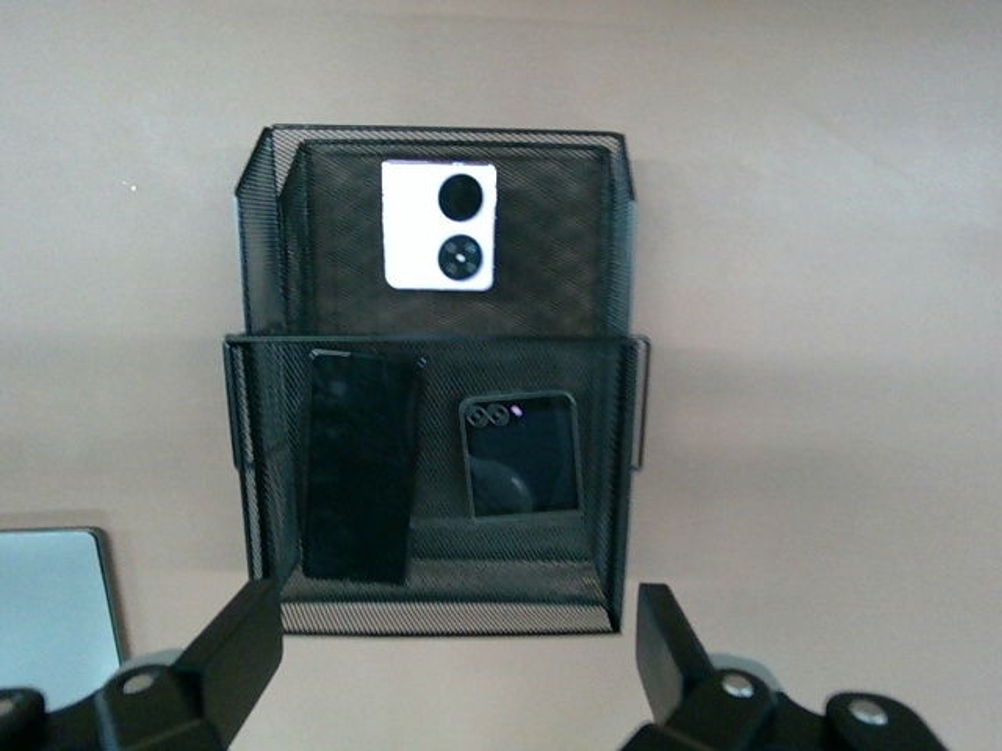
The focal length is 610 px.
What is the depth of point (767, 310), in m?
0.509
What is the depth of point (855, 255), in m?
0.500
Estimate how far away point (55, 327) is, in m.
0.504
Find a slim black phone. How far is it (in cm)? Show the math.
Position in the image: (364, 391)
Edge pixels: (308, 463), (415, 470)
Size in the image = √((415 - 308)² + (470 - 463)²) = 107 px
Physical size ≈ 6.9 cm
Distance = focal length · physical size / size in the image = 610 · 6.9 / 107 = 39.3 cm
